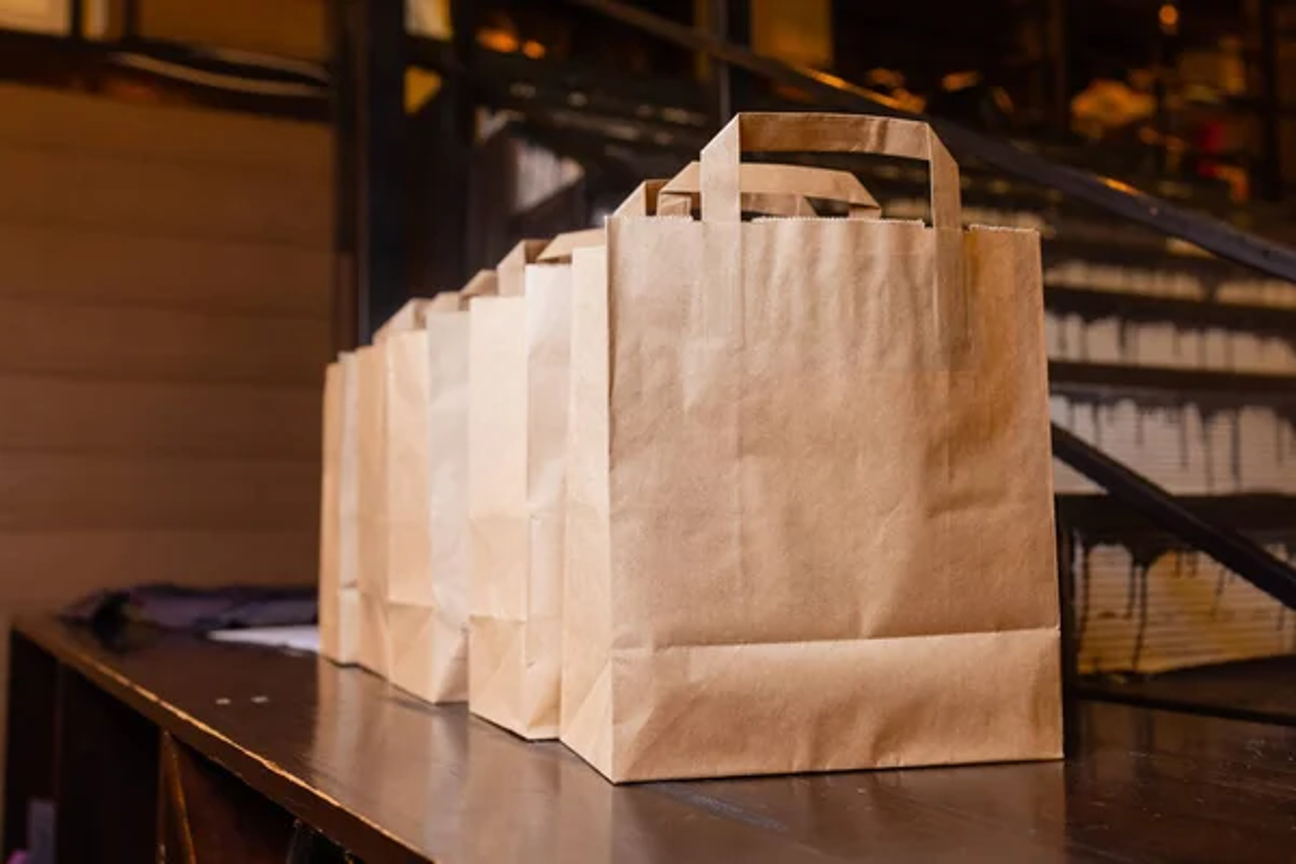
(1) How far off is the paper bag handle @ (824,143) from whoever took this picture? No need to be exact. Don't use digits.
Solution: forty-seven inches
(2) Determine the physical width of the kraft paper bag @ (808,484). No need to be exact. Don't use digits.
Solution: eleven inches
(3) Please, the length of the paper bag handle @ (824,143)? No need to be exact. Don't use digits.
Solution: six inches
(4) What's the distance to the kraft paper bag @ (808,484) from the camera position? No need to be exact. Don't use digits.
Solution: forty-six inches
